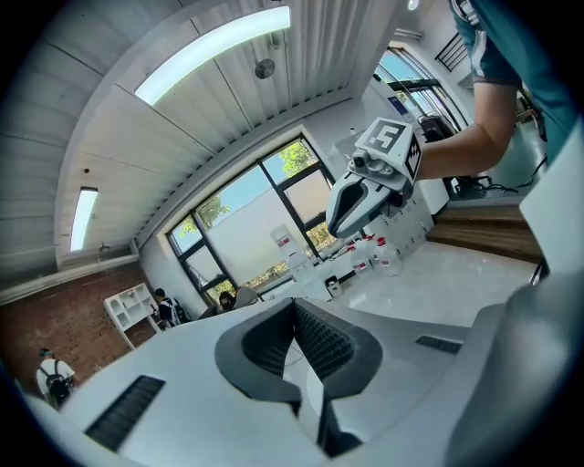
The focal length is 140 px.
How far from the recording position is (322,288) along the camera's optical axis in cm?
214.8

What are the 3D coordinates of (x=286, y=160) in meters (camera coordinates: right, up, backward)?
(-0.128, 1.549, -2.818)

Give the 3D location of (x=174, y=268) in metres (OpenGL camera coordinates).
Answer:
(-2.884, -0.924, -2.714)

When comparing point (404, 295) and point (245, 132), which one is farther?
point (245, 132)

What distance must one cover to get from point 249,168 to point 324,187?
5.567 ft

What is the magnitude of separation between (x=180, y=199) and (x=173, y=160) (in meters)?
0.960

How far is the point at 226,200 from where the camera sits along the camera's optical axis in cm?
292.0

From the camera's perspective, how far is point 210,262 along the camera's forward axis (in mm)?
3077

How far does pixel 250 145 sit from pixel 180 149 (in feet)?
4.106

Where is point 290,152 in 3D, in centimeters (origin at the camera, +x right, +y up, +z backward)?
(-4.8, 172.1, -279.9)

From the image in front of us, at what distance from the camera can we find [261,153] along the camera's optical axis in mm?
2631

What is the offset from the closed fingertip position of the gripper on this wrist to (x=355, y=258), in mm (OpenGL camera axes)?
(1093, -435, -2176)

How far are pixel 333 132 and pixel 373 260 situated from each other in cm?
259.2

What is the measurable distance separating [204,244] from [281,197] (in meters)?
2.139

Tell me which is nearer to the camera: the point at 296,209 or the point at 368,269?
the point at 368,269

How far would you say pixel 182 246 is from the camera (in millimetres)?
3069

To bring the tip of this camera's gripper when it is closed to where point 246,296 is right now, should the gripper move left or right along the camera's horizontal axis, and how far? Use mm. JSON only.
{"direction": "left", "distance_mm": 907}

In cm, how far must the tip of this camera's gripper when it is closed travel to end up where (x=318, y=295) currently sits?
232.6

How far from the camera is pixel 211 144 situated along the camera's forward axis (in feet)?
6.677

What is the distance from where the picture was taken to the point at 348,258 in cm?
257.3

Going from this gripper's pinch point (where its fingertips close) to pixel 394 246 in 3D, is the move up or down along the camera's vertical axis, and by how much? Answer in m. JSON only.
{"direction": "down", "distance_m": 0.191}

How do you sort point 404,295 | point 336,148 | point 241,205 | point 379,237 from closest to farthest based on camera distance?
1. point 404,295
2. point 336,148
3. point 379,237
4. point 241,205

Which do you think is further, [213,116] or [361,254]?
[361,254]

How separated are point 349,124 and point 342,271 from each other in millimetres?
3020

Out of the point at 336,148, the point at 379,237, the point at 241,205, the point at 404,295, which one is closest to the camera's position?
the point at 404,295

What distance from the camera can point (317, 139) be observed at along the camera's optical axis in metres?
2.377

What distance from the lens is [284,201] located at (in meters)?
2.882
